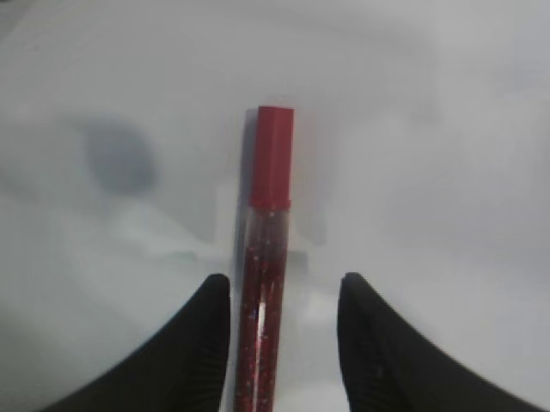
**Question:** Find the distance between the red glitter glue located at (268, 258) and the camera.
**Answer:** 5.5 inches

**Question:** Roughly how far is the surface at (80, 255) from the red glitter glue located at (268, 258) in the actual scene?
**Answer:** 2.7 inches

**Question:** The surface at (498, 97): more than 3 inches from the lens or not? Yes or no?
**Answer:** yes

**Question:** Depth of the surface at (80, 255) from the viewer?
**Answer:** 6.0 inches

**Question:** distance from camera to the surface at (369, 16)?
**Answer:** 5.4 inches

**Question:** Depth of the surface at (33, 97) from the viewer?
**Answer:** 5.8 inches

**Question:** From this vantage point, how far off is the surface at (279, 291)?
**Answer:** 5.7 inches

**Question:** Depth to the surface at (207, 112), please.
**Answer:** 5.7 inches

